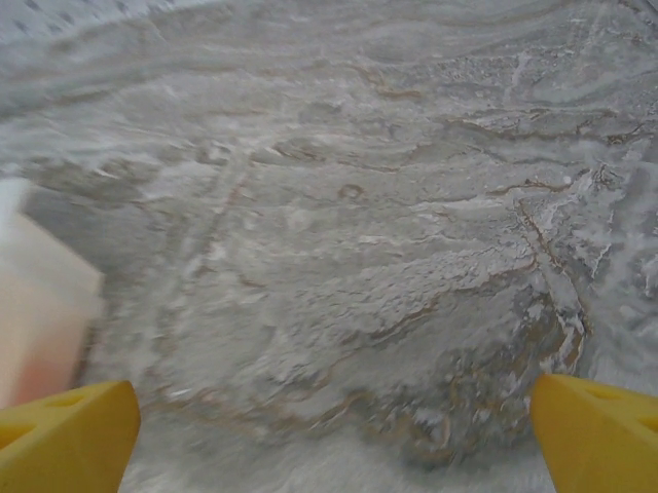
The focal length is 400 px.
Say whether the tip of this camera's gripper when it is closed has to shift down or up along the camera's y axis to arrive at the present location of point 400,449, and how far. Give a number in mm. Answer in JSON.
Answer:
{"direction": "down", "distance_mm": 51}

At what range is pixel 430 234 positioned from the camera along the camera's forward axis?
0.222 metres

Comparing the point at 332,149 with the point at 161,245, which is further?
the point at 332,149

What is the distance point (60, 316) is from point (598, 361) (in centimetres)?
25.8

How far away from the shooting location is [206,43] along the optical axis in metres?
0.357

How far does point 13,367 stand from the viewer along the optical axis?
173mm

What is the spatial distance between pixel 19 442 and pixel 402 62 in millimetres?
312

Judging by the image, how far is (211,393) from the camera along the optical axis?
0.194 meters

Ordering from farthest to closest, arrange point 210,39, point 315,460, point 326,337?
point 210,39, point 326,337, point 315,460

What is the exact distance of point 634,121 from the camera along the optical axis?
0.241 m

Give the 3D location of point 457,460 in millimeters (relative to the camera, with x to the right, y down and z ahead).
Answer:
(52, 88, 164)

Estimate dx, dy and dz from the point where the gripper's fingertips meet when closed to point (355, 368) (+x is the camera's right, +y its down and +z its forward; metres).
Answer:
(0.011, 0.022, 0.097)

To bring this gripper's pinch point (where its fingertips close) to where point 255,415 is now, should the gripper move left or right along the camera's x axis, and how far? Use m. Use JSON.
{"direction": "left", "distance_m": 0.036}

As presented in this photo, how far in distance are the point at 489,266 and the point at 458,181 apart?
0.058m

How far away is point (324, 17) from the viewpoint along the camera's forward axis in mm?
350

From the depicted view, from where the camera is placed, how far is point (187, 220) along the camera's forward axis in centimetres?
25.3

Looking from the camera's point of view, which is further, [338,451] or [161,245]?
[161,245]

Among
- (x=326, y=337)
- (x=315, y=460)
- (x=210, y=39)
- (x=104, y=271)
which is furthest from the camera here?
(x=210, y=39)

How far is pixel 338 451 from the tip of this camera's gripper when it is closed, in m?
0.096

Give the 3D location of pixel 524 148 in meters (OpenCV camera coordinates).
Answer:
(0.119, -0.060, 0.243)

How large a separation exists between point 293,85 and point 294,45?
0.173ft

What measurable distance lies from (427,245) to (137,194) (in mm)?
195

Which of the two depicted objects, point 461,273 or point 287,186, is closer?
point 461,273

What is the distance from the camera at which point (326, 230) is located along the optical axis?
0.765 feet

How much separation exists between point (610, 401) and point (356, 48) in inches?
12.21

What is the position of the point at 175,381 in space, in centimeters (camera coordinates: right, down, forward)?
(-7.8, 6.7, 20.0)

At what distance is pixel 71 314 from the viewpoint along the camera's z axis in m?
0.210
